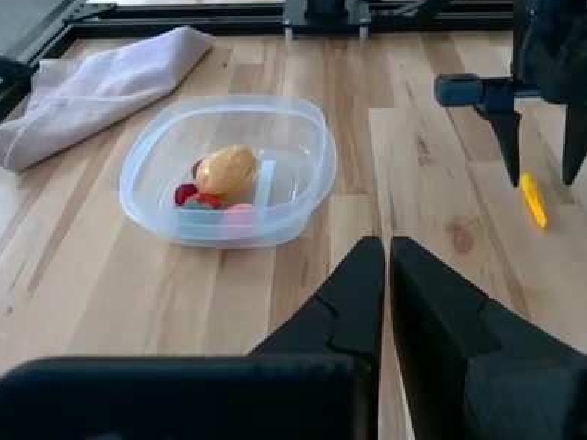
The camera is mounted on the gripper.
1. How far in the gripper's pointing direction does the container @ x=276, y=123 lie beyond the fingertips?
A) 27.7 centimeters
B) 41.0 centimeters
B) 41.0 centimeters
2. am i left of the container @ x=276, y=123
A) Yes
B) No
B) No
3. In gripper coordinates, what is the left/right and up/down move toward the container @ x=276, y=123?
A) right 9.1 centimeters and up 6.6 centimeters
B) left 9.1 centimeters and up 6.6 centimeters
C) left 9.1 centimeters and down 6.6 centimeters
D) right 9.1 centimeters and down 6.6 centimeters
C) left 9.1 centimeters and down 6.6 centimeters
